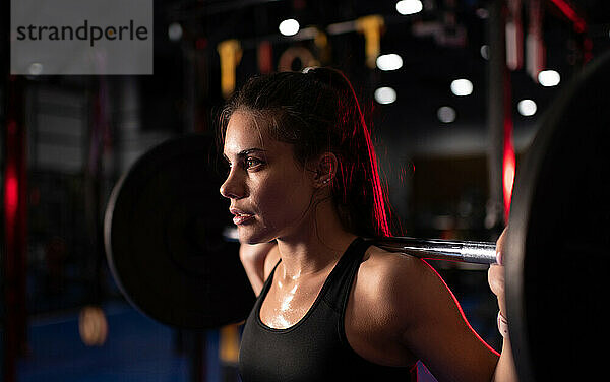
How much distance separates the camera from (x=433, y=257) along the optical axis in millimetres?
1007

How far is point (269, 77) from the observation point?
1174mm

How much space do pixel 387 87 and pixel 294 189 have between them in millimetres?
7967

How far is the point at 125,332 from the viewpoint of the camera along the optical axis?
17.9ft

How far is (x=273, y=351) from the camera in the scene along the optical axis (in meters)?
1.10

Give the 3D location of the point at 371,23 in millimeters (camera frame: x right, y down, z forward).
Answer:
(338, -849, 2994)

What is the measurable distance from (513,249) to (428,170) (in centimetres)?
1012

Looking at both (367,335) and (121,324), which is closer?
(367,335)

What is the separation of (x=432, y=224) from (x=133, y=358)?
5545 millimetres

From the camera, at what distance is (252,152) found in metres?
1.08

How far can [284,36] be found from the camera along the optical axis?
12.3 ft

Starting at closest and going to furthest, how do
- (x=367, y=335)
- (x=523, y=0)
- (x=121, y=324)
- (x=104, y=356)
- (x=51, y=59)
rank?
(x=367, y=335), (x=51, y=59), (x=523, y=0), (x=104, y=356), (x=121, y=324)

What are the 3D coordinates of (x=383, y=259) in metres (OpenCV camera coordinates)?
(0.14, 0.12, 1.03)

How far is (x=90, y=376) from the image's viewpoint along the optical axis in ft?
13.2

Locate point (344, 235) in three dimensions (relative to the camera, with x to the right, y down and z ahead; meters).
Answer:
(0.08, 0.09, 1.17)

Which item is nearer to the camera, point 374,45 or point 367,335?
point 367,335

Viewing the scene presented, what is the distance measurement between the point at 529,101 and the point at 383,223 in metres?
7.86

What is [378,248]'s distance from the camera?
3.61ft

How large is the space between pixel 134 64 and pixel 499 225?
1.66 metres

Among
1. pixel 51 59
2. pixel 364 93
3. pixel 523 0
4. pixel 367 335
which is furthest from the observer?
pixel 523 0

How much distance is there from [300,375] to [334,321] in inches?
4.7

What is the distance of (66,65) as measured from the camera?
2414 mm

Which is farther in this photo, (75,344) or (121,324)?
(121,324)
